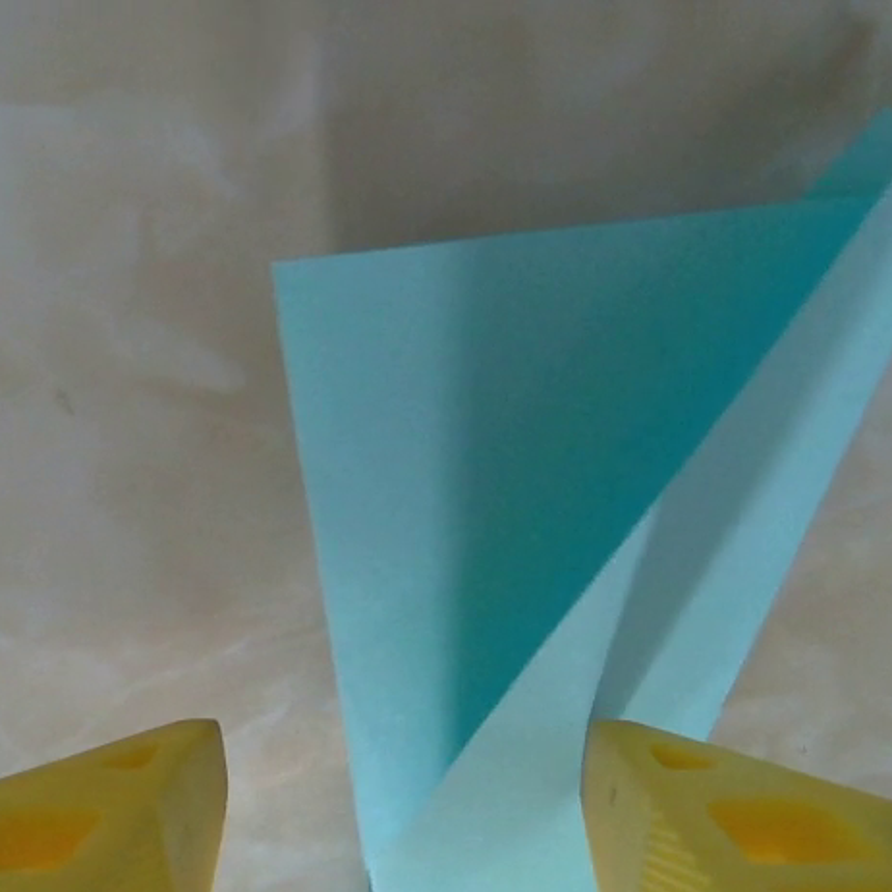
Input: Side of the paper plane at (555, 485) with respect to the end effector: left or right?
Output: right
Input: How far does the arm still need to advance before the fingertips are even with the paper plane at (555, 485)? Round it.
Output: ~2 cm
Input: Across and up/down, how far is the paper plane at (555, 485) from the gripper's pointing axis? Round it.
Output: 2 cm to the right, 3 cm up
